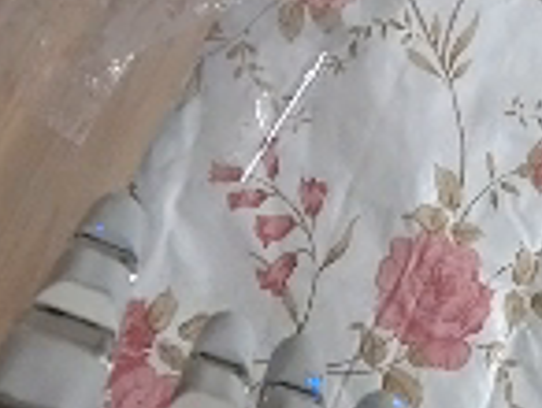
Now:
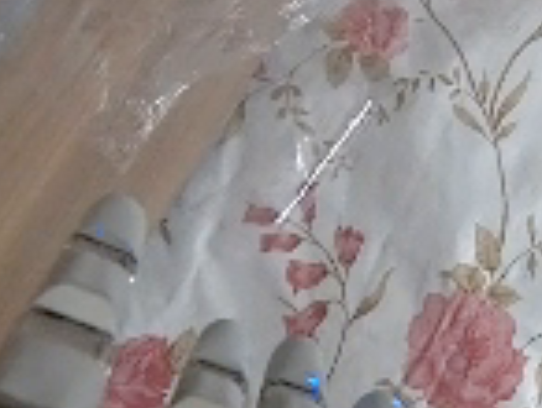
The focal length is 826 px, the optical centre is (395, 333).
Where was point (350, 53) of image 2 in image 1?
[301, 6]
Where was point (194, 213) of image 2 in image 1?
[161, 177]
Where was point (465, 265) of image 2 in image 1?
[428, 206]
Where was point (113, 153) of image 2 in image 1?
[66, 127]
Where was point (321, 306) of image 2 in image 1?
[290, 256]
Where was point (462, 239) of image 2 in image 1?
[422, 181]
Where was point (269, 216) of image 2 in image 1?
[233, 175]
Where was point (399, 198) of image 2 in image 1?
[358, 146]
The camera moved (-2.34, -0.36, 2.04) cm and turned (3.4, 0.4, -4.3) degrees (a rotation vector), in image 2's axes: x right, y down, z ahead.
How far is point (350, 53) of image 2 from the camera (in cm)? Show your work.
Match in image 1: (301, 6)
Lens distortion: small, but non-square pixels can throw off triangulation
Estimated depth: about 54.2 cm
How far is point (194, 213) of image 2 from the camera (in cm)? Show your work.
Match in image 1: (161, 177)
Lens distortion: small, but non-square pixels can throw off triangulation
Estimated depth: about 51.5 cm
